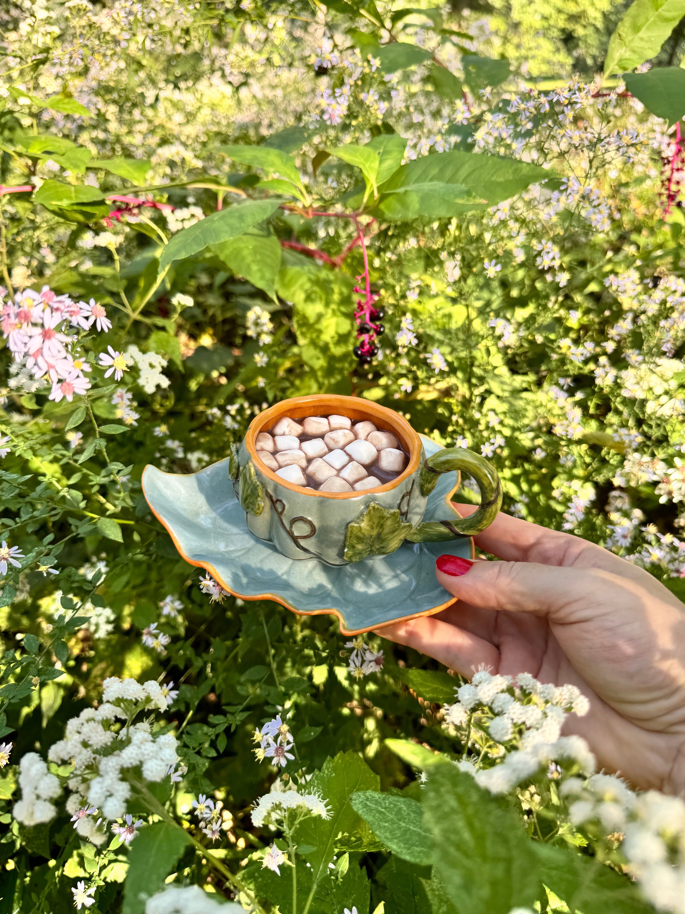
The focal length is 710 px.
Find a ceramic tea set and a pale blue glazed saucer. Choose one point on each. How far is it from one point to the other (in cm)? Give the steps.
Ceramic tea set: pixel (329, 513), depth ≈ 27.6 cm
Pale blue glazed saucer: pixel (293, 580), depth ≈ 29.7 cm
Offset across the image ≈ 3.4 cm
Depth offset = 29.7 − 27.6 = 2.1 cm
Straight-line distance = √(offset across the image² + depth offset²) = √(3.4² + 2.1²) = 4.0 cm
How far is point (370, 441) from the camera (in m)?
0.313
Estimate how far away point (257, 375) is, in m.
0.440
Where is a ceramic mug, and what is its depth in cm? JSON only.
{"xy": [362, 509], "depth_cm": 27.4}
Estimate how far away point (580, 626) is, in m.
0.281
